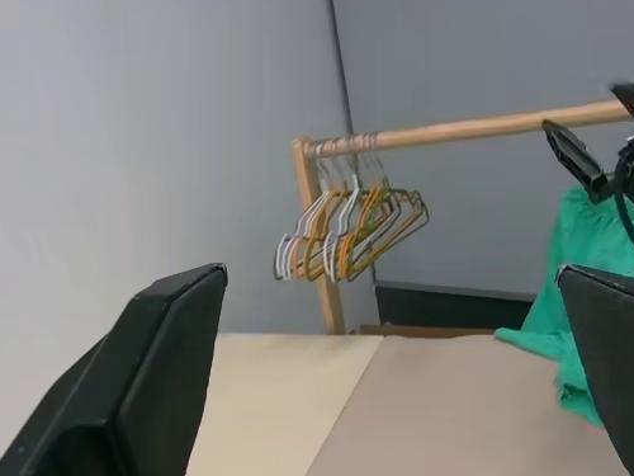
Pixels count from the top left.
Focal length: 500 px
Is the surface at (x=576, y=406) nearer the camera than the surface at (x=67, y=396) is? Answer yes or no. -> No.
Tell me how far into the scene the surface at (x=370, y=147) sits, measured from the camera. -> 27.3 inches.
Give the depth of the surface at (x=216, y=281) relative to the camera. -> 3.9 inches.
Distance between the surface at (x=216, y=281) and the surface at (x=370, y=147) please -> 24.2 inches.
Which one is closer to the lens, the surface at (x=147, y=329) or the surface at (x=360, y=137), in this image? -> The surface at (x=147, y=329).
From the camera's point of view, is the surface at (x=355, y=220) more than 38 inches away? Answer yes or no. -> No.
how far is it the surface at (x=355, y=220) to the surface at (x=67, y=396) -> 24.8 inches.
